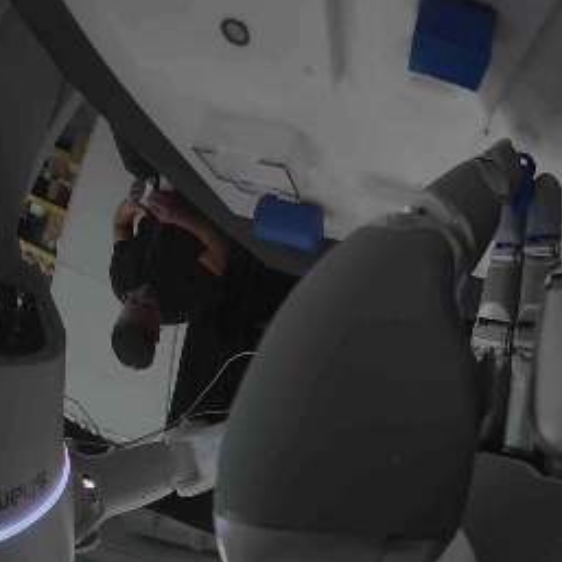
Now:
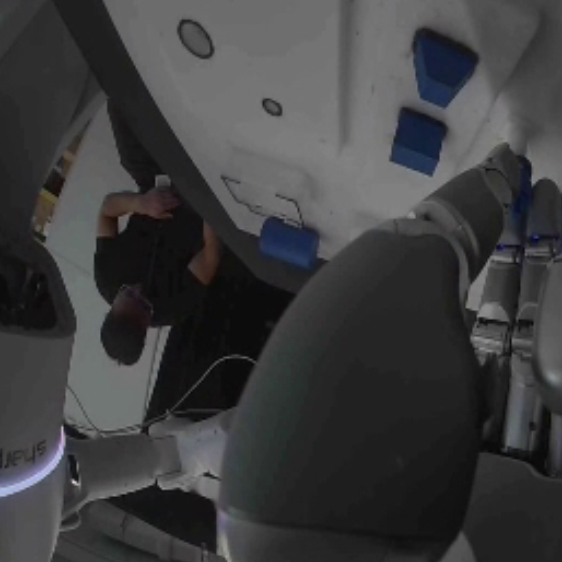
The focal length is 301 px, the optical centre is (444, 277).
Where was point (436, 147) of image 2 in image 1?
[482, 47]
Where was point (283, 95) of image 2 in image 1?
[248, 10]
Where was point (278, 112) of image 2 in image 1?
[244, 38]
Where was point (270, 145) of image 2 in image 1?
[245, 96]
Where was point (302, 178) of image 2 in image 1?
[291, 135]
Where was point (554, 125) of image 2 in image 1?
out of view
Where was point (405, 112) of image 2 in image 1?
out of view
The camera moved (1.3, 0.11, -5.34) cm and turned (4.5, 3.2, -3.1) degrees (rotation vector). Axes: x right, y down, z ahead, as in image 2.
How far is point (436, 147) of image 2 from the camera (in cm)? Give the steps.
Same point in image 1: (482, 47)
Lens distortion: too large to triangulate
Depth ≈ 12.9 cm
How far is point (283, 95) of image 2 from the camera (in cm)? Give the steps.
Same point in image 1: (248, 10)
Lens distortion: too large to triangulate
Depth ≈ 13.2 cm
